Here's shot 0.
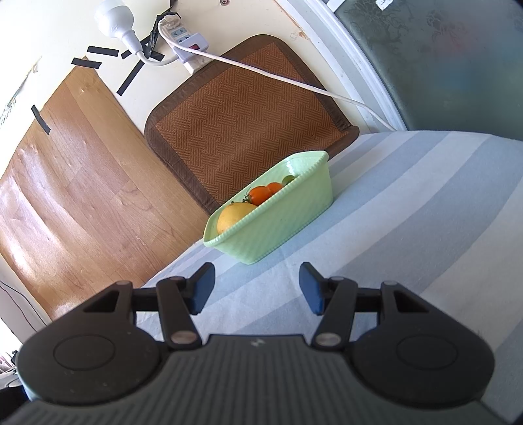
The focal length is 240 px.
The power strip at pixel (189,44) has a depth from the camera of 392 mm.
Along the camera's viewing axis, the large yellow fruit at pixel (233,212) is 283 mm out.
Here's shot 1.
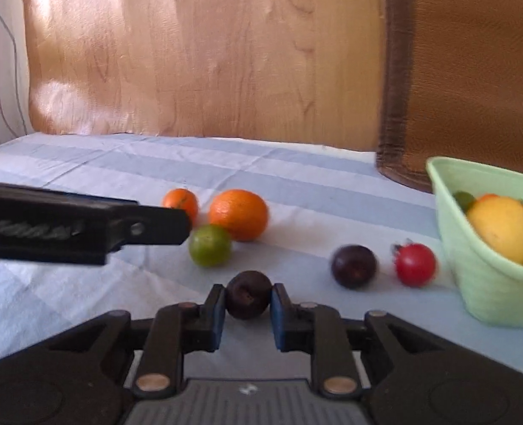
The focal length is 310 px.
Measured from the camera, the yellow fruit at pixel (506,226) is 143 mm away.
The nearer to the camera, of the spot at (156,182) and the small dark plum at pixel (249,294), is the small dark plum at pixel (249,294).
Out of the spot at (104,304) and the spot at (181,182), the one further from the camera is the spot at (181,182).
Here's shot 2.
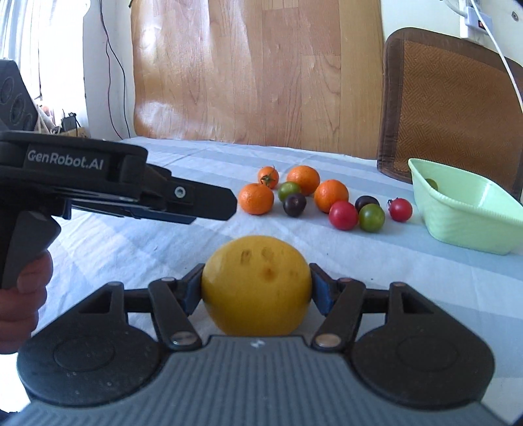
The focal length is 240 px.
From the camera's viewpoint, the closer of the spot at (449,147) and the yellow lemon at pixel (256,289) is the yellow lemon at pixel (256,289).
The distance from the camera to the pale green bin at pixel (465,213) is 176 mm.
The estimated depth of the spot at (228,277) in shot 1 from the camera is 193 mm.
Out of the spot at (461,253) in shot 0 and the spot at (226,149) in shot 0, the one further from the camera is the spot at (226,149) in shot 0.
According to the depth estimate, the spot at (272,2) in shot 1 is 359 mm from the camera.
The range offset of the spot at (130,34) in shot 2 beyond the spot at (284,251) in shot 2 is 476 mm.
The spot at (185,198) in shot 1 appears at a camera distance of 235 mm.
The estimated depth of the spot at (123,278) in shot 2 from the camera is 177 mm.
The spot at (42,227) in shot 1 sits 75 mm from the camera.
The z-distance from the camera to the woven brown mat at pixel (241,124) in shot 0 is 494 mm.
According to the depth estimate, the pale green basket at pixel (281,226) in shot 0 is 257 mm from the camera.
